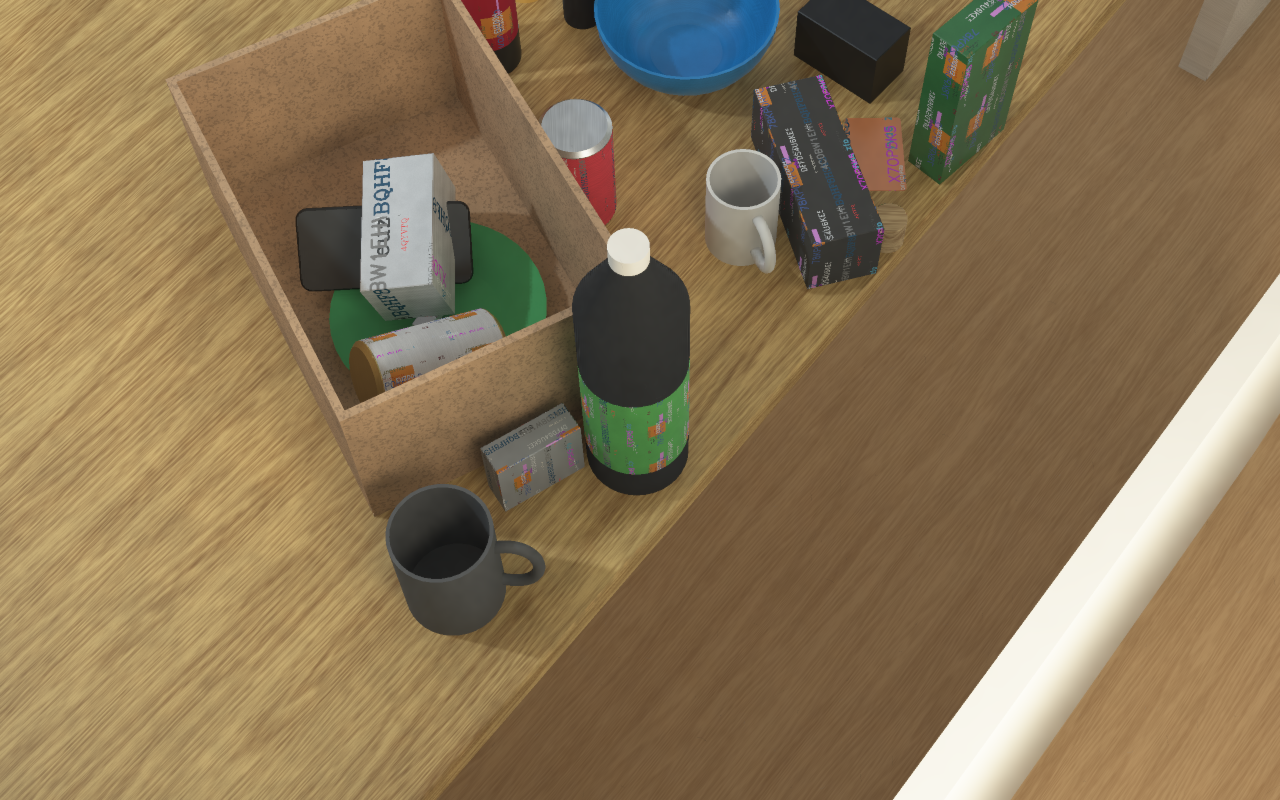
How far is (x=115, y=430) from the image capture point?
1479 millimetres

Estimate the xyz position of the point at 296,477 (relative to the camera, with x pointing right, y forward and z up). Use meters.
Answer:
(-0.295, 1.453, -0.067)

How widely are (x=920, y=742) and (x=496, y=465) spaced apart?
1.11 meters

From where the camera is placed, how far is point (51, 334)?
152.8cm

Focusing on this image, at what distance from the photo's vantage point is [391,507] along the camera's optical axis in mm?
1434

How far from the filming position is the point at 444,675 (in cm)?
136.4

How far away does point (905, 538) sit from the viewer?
2.42m

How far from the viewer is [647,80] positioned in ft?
5.21

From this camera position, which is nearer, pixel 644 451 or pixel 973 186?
pixel 644 451

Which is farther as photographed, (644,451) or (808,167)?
(808,167)

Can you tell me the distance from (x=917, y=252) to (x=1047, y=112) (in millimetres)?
362

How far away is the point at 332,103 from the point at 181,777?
623 mm

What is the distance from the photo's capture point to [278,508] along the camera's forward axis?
143.9 centimetres

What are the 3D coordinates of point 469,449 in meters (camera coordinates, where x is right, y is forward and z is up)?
(-0.143, 1.420, -0.042)

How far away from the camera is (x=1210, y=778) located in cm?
224.8

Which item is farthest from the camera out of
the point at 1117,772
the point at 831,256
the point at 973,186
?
the point at 973,186

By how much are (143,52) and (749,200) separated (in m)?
0.63
